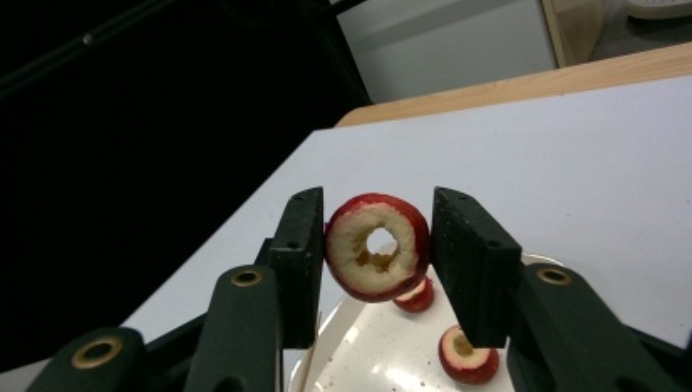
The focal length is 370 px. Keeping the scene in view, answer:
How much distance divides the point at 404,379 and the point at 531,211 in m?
0.15

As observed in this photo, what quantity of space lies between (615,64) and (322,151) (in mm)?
378

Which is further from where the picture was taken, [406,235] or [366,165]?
[366,165]

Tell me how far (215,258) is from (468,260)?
1.484 feet

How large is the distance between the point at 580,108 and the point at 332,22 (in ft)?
4.03

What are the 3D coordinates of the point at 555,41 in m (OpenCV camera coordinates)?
(0.780, -0.577, 1.338)

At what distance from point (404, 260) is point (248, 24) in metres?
1.34

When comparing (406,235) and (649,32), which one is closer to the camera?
(406,235)

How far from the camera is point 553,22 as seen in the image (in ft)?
4.27

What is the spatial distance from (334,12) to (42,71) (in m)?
0.87

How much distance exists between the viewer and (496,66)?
149.1 cm

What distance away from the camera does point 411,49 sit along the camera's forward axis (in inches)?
64.38

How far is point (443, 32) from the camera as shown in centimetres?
150.9

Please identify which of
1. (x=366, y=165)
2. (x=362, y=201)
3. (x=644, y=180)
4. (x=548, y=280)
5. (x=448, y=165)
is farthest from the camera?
(x=366, y=165)

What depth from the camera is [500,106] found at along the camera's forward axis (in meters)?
0.40

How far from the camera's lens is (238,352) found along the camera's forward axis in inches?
1.96

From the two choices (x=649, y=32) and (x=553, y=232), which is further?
(x=649, y=32)

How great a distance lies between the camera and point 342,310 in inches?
10.68

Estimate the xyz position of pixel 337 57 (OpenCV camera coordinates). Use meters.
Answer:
(-0.032, -0.535, 1.405)

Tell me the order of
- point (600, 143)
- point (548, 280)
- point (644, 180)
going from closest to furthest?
point (548, 280), point (644, 180), point (600, 143)

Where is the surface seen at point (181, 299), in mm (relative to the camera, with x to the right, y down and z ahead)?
(-200, 126, 444)

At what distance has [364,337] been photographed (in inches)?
10.12

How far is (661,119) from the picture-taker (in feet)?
0.88
